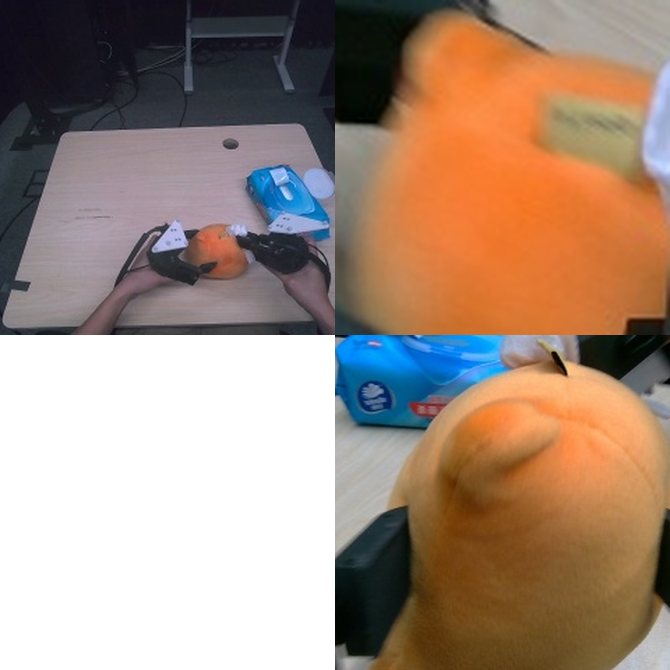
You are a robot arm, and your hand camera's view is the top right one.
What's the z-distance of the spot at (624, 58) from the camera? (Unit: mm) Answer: The depth is 328mm.
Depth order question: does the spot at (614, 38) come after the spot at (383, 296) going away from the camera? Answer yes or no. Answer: yes
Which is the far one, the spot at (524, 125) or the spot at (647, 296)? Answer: I think the spot at (524, 125).
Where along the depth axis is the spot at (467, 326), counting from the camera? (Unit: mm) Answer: 122mm, roughly.
